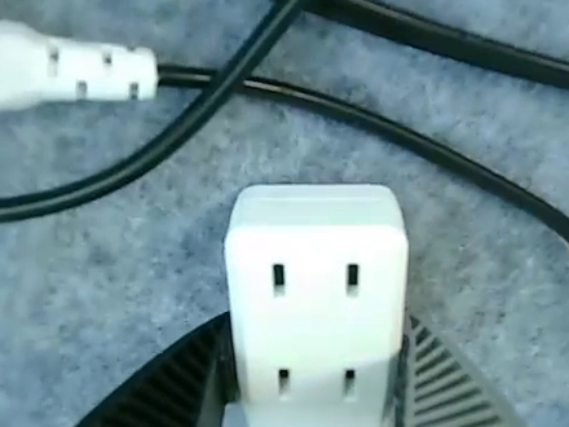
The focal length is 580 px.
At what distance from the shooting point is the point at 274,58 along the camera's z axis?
0.114 metres

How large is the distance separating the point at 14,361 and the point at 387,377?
8.5 centimetres

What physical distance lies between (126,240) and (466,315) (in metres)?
0.085

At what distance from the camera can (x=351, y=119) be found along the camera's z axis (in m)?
0.117

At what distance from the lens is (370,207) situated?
109 millimetres

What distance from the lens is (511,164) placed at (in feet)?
0.427

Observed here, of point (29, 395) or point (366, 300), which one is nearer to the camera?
point (366, 300)

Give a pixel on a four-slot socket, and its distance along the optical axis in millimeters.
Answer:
(316, 251), 102 millimeters

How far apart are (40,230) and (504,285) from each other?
108mm

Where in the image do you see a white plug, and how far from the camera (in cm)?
[4,62], 9.6 cm

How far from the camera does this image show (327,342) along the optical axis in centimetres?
11.0

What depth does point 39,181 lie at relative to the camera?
0.385ft

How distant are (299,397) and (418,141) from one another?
58 mm

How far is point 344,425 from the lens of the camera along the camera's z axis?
0.394 feet

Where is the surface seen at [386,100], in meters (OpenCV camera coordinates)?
(0.020, -0.023, 0.120)

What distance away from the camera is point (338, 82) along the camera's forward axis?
0.117m

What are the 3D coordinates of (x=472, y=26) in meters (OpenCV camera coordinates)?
(0.037, -0.036, 0.117)
